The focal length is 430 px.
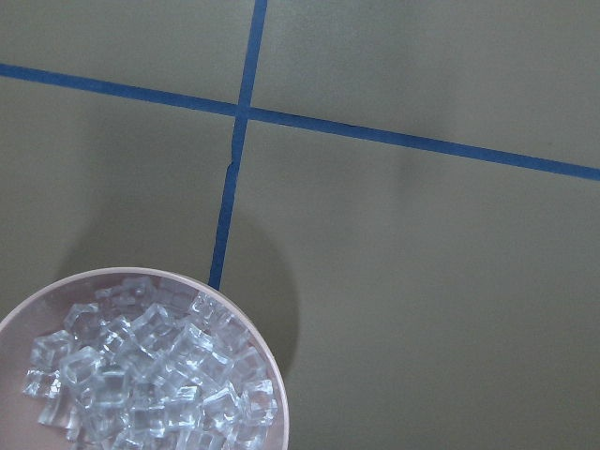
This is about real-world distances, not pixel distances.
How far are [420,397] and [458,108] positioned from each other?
9.84 inches

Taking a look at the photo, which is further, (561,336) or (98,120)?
(561,336)

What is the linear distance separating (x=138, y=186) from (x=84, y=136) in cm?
5.9

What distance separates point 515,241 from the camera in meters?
0.37

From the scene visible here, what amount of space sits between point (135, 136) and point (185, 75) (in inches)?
2.54

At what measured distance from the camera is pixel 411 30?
0.36 m

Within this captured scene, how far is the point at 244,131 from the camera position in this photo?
0.36m

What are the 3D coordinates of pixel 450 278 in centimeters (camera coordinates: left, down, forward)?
(-12.8, 4.8, 37.2)

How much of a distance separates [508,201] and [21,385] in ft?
1.33

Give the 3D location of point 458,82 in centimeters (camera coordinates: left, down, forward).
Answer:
(-13.3, -11.8, 36.5)

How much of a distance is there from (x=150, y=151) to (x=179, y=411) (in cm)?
20.3

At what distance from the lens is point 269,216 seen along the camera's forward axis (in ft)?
1.19

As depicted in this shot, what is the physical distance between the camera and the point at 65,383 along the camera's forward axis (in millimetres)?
311

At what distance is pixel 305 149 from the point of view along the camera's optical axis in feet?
1.19

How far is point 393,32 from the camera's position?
0.36 m

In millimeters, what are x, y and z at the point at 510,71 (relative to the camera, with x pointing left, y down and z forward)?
(-177, -128, 366)

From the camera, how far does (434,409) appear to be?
377 millimetres

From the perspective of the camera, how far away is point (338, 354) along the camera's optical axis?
1.219ft

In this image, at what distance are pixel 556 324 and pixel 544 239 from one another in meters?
0.08

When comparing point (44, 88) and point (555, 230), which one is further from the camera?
point (555, 230)
